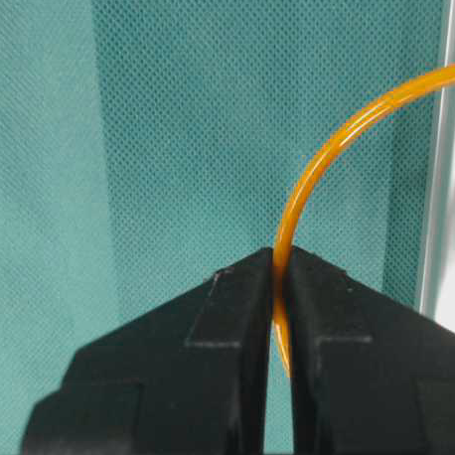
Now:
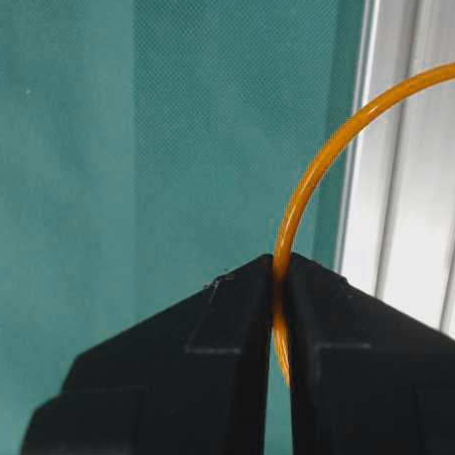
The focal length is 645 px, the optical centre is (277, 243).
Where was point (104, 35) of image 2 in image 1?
[64, 27]
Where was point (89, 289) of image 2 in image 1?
hidden
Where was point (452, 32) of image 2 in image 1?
out of view
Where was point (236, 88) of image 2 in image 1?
[264, 99]
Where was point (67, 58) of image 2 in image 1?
[12, 64]
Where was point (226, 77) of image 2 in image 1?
[247, 83]
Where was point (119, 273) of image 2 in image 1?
hidden
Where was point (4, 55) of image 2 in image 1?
out of view
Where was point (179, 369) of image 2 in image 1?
on the gripper
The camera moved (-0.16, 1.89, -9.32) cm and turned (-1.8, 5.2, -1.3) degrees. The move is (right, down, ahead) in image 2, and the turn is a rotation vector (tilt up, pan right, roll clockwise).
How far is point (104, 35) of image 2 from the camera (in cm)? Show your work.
In image 1: (64, 27)
Lens distortion: small
Corrected for the turn = (64, 27) rotated by (1.8, -5.2, 1.3) degrees = (-1, -10)
Shift in x = -1 − 104 = -105 px
Pixels from centre = -1 − 277 = -278 px
Depth = (focal length × move right − pixels from centre × move ahead) ÷ shift = (645 × (-0.16) − (-278) × (-9.32)) ÷ (-105) = (-103.2 − 2590.96) ÷ (-105) = -2694.16 ÷ (-105) = 25.7 cm
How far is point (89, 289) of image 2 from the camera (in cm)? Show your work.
In image 1: hidden, so can't triangulate
Depth by eye ≈ 30.4 cm
